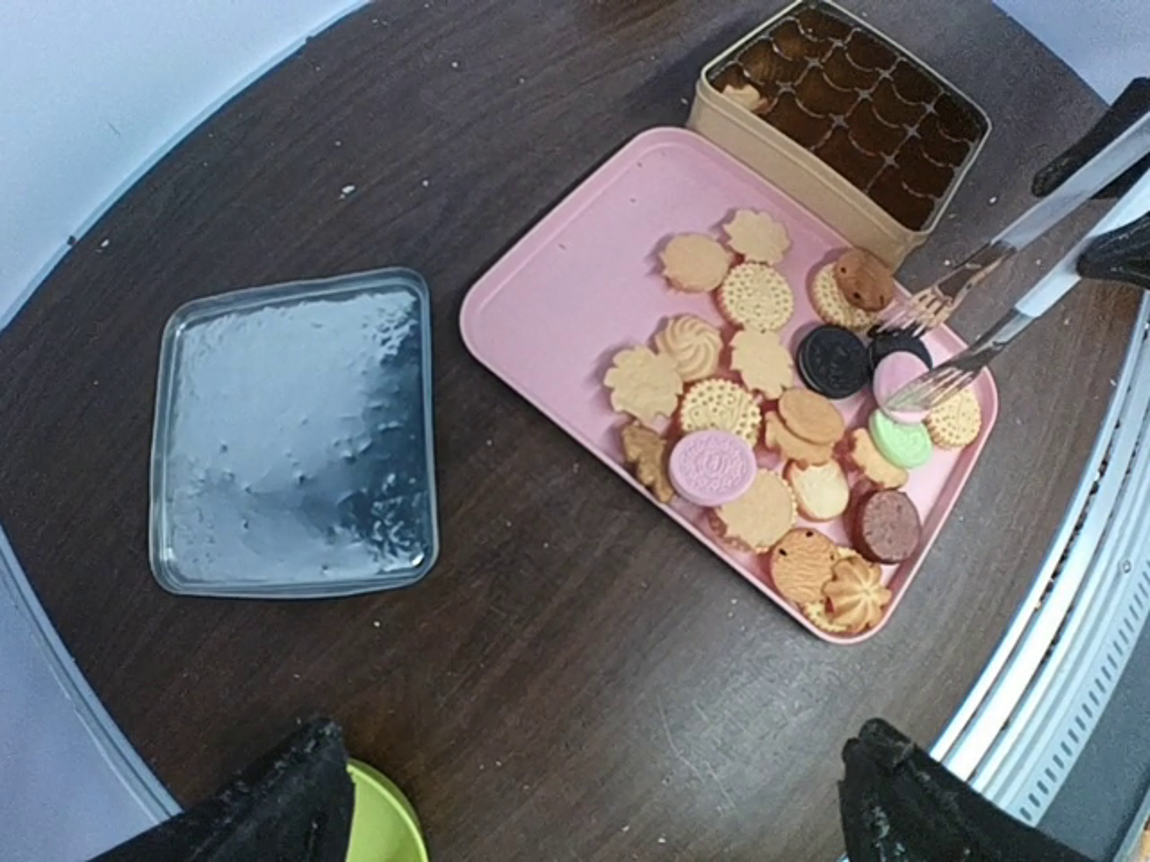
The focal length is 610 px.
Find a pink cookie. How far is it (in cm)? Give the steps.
Location: (712, 467)
Edges: (669, 468), (755, 468)
Size in the image = 755 - 669 = 86 px
Physical size ~ 4.4 cm
Depth = focal length * physical size / size in the image = 610 * 4.4 / 86 = 31.2 cm
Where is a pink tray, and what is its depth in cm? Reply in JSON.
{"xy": [577, 295], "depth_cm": 35.2}
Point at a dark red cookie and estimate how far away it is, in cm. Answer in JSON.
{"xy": [888, 525], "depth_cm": 31.5}
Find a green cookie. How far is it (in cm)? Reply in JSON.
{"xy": [904, 444], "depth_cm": 32.8}
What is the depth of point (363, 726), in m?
0.29
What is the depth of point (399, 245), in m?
0.36
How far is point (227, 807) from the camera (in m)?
0.06
